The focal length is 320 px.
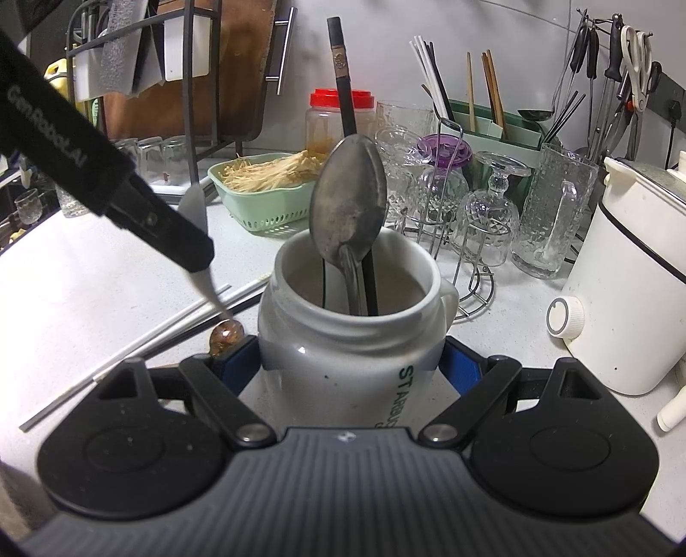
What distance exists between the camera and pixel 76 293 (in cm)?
25.5

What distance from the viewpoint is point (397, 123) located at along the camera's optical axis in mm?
376

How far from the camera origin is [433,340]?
10.3cm

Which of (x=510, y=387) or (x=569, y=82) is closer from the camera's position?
(x=510, y=387)

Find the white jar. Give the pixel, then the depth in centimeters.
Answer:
[347, 343], 9.0 centimeters

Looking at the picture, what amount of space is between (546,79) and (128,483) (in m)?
0.589

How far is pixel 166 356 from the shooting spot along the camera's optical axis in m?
0.217

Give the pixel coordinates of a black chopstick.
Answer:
(343,86)

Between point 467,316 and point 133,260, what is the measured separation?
373 mm

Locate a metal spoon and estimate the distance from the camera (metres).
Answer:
(347,206), 0.106 metres

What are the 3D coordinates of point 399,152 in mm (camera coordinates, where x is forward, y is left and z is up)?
(297, -52, 110)

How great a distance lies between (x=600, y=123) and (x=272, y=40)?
51.7 cm

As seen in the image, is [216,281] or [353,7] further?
[353,7]

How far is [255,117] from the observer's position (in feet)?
1.417

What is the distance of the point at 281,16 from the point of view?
1.251 feet

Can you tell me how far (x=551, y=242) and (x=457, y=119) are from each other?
20.8 cm

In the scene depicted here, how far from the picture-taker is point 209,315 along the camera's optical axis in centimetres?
25.9

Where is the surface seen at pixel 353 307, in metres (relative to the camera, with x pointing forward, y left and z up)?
(0.120, -0.003, -0.017)

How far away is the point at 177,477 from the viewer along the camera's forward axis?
0.127 feet

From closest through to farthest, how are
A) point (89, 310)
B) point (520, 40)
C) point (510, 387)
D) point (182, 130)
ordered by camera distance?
1. point (510, 387)
2. point (89, 310)
3. point (520, 40)
4. point (182, 130)
